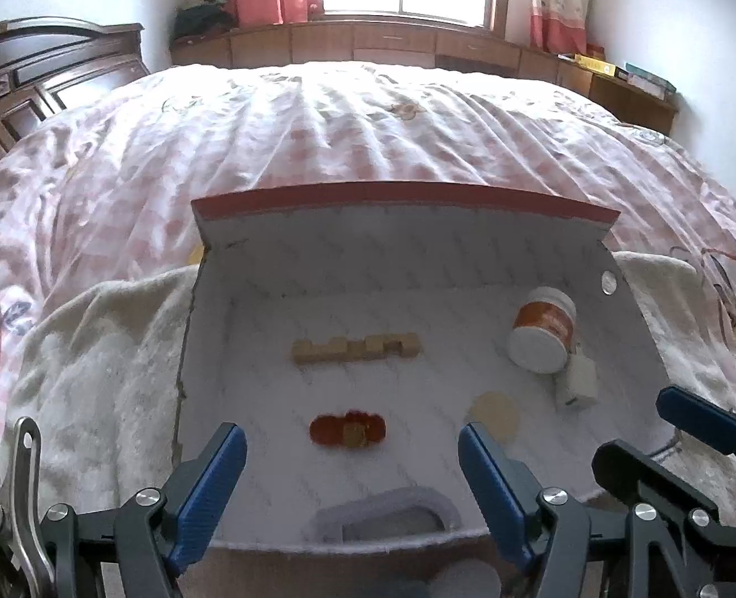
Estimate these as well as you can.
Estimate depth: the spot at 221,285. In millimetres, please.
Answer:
210 millimetres
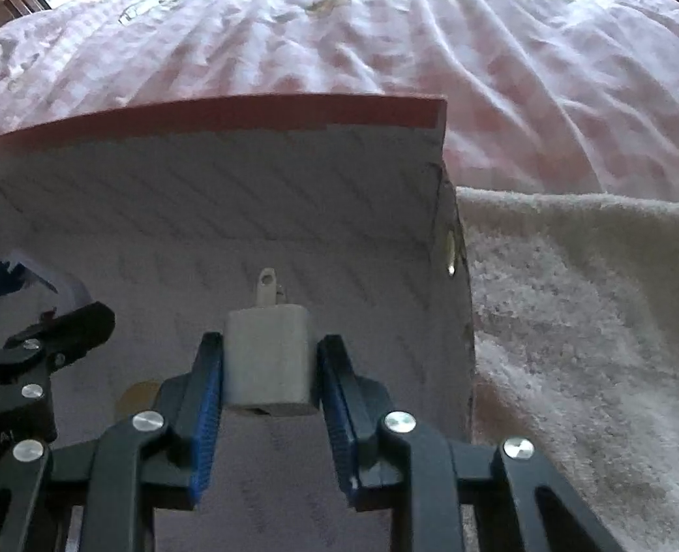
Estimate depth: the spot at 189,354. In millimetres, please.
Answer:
173 millimetres
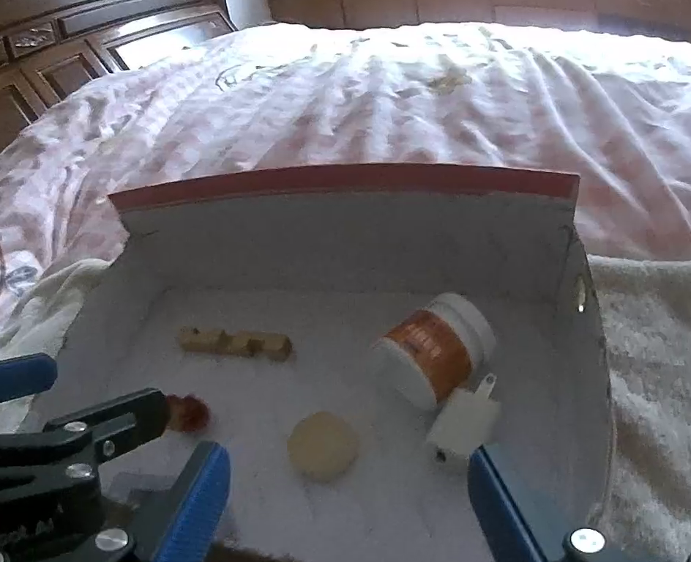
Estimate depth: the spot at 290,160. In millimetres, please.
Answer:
410 millimetres
